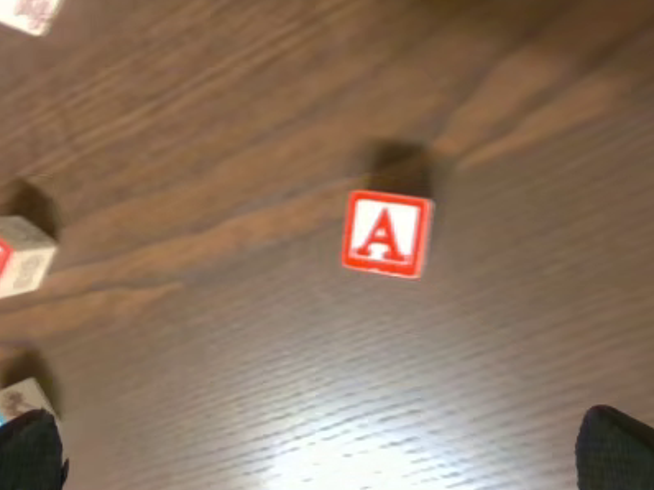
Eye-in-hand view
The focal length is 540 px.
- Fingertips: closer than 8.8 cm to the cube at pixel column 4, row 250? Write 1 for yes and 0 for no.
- 0
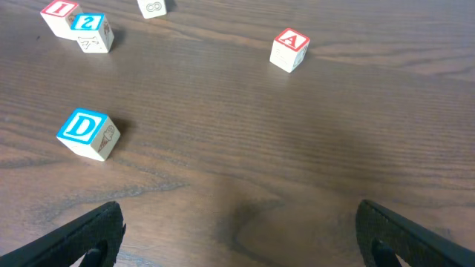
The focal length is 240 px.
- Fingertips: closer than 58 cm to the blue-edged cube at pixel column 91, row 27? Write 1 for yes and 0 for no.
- 1
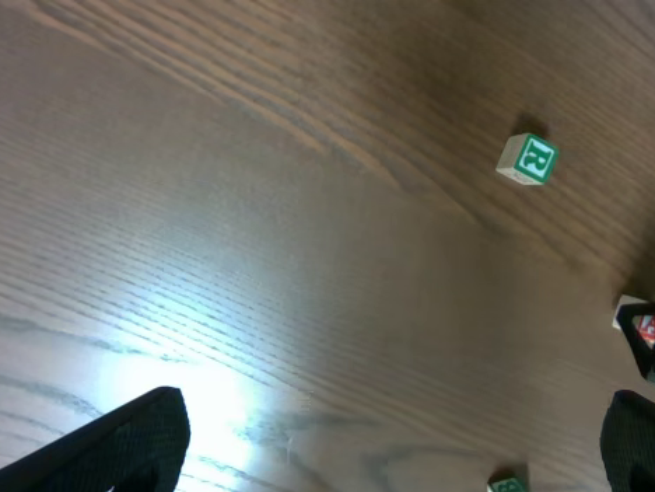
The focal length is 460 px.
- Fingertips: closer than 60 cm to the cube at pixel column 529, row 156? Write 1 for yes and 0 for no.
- 1
